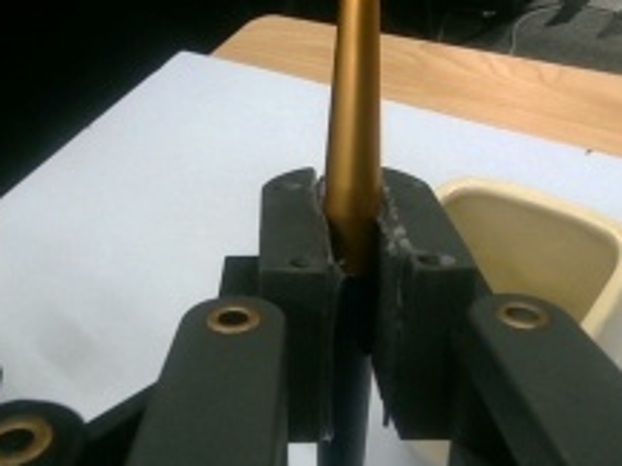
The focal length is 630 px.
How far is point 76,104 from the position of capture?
1.024m

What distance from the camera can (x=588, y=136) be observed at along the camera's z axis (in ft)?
1.379

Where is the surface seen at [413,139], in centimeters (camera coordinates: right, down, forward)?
(7.1, -6.5, 43.6)

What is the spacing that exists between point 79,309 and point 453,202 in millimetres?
274

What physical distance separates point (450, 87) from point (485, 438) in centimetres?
45.0

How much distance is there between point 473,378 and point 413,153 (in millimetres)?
361

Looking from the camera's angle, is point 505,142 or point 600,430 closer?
point 600,430

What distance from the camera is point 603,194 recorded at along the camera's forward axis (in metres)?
0.362

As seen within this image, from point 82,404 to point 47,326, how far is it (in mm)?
74

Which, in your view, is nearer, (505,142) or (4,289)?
(505,142)

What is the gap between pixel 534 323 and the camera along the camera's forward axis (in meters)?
0.075

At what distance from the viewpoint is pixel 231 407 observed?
0.060 meters

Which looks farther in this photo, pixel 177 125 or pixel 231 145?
pixel 177 125

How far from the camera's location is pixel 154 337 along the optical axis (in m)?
0.379

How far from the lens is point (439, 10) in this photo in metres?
1.718

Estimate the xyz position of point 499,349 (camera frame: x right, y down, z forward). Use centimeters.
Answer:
(2.1, 1.3, 7.0)

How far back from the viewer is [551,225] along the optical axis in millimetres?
233

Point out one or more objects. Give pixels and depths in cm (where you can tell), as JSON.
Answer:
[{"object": "cup", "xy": [554, 254], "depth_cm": 24.2}, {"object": "pen", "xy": [355, 99]}]
